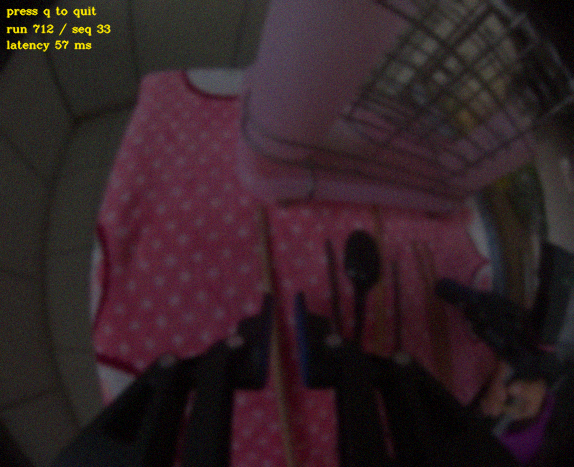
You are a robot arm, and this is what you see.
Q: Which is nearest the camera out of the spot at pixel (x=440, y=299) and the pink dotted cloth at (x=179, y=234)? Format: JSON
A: {"result": "pink dotted cloth at (x=179, y=234)"}
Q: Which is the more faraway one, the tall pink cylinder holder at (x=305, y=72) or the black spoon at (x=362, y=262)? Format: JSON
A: {"result": "black spoon"}
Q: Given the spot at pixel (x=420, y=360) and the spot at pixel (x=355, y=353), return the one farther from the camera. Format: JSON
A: {"result": "spot at pixel (x=420, y=360)"}
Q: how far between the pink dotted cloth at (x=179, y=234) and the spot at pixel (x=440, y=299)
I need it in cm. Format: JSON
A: {"result_cm": 26.9}
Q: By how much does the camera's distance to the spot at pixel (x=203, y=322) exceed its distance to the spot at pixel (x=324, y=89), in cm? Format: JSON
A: {"result_cm": 4.9}
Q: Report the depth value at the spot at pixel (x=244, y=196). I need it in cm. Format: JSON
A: {"result_cm": 17.3}
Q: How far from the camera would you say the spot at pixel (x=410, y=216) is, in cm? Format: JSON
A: {"result_cm": 21.9}
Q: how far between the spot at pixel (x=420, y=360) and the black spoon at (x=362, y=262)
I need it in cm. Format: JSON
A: {"result_cm": 13.1}
